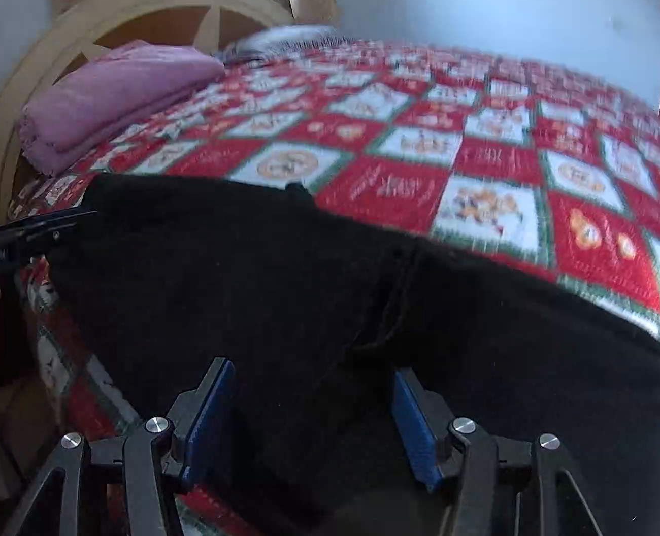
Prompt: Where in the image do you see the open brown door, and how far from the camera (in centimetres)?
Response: No open brown door in view, so I can't say.

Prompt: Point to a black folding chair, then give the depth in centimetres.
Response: The camera can't see the black folding chair from here.

